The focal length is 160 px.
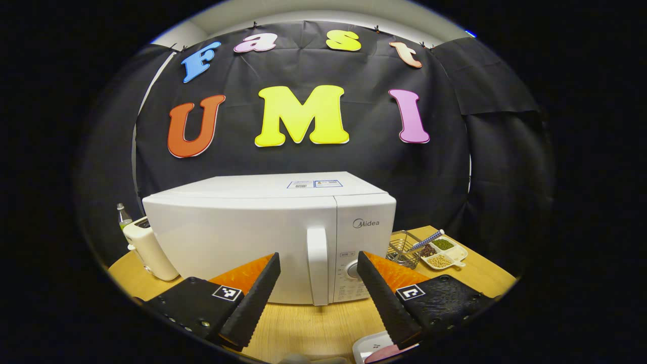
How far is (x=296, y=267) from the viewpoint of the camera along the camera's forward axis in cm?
18.1

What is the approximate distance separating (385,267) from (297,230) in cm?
10.1

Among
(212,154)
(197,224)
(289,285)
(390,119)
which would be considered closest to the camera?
(197,224)

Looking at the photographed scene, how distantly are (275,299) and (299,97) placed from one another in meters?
0.69

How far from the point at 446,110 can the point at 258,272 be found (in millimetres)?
977

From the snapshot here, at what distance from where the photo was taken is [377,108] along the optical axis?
56.7 centimetres

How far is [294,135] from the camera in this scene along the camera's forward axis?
543mm

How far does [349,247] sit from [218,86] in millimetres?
785

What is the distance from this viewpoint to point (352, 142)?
0.57 metres

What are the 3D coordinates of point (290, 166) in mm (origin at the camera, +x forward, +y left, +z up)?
(554, 115, 71)

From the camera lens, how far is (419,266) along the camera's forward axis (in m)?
0.31

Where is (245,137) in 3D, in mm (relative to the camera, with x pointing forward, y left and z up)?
(511, 280, 192)

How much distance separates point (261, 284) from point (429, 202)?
0.76m

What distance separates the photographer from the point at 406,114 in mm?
561

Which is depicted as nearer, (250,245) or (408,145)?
(250,245)

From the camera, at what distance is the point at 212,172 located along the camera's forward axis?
492 millimetres

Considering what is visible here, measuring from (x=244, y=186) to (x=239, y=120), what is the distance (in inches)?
16.39

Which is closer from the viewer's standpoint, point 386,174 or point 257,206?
point 257,206

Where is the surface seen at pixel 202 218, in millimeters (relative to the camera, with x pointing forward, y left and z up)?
(154, 149, -47)

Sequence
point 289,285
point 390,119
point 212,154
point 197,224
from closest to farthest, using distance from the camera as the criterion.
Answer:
point 197,224, point 289,285, point 212,154, point 390,119

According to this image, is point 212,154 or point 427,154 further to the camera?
point 427,154

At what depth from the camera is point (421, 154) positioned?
594mm

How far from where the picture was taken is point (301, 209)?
0.534 feet
